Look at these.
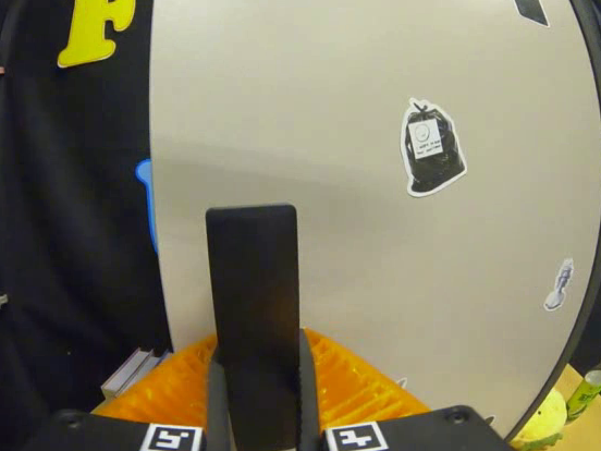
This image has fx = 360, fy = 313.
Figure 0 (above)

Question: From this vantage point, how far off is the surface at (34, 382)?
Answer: ~0.663 meters

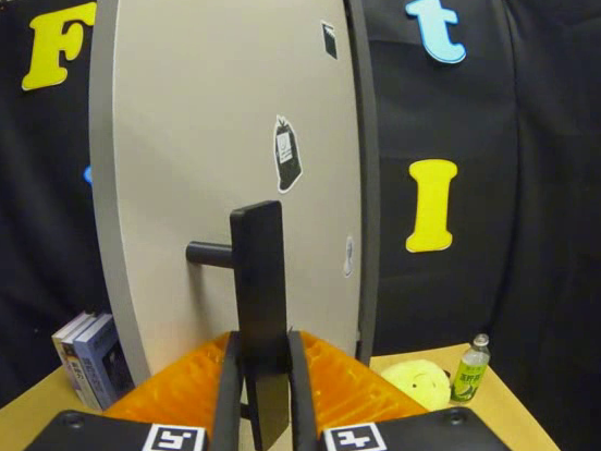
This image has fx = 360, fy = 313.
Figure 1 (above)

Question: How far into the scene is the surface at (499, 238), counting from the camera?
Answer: ~0.961 meters

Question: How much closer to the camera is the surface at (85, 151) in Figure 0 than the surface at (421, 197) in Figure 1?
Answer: 0.260 meters

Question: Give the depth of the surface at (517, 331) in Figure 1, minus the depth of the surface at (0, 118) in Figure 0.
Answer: 0.340 meters

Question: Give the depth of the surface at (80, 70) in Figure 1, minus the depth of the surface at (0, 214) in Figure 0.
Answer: 0.119 meters

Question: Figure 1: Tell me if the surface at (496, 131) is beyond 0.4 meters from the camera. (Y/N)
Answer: Y

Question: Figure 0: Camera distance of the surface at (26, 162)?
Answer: ~0.638 meters

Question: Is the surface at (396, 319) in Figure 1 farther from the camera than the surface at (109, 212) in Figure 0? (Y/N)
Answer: Y

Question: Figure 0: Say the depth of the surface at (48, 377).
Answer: ~0.673 meters

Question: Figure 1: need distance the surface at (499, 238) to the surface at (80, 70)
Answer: ~1.328 meters

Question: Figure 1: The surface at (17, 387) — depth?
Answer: ~0.753 meters

